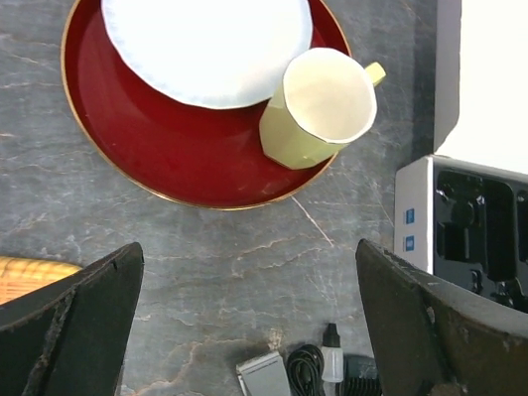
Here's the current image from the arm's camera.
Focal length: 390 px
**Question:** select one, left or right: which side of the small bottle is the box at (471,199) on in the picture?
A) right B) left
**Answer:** A

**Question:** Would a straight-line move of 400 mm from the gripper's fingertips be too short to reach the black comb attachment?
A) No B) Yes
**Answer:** A

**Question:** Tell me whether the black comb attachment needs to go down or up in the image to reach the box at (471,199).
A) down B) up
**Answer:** B

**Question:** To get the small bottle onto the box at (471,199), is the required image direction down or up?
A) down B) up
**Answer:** B

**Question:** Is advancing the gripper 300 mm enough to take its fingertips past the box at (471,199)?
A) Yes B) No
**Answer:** A

